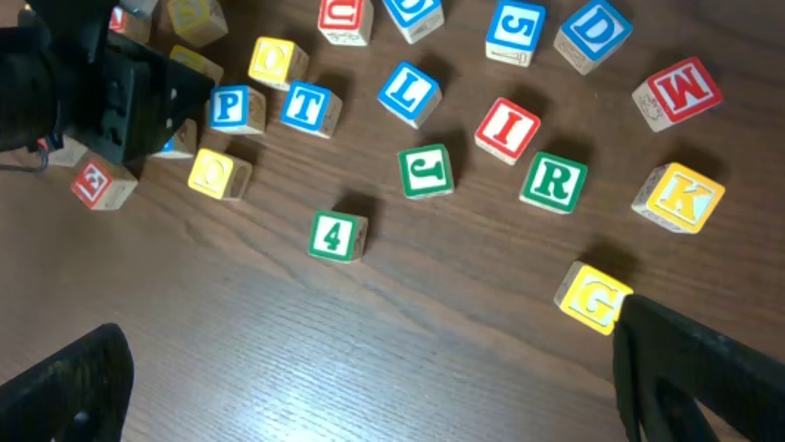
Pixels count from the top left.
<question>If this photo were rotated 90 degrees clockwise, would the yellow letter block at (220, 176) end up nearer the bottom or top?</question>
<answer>top</answer>
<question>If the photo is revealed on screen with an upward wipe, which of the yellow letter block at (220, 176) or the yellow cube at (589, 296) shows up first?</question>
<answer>the yellow cube</answer>
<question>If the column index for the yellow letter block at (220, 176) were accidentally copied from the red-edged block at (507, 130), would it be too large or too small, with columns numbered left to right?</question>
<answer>too large</answer>
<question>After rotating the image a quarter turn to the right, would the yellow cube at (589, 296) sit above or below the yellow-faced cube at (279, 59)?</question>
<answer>below</answer>
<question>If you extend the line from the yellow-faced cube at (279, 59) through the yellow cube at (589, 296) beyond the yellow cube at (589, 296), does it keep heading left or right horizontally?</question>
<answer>right</answer>
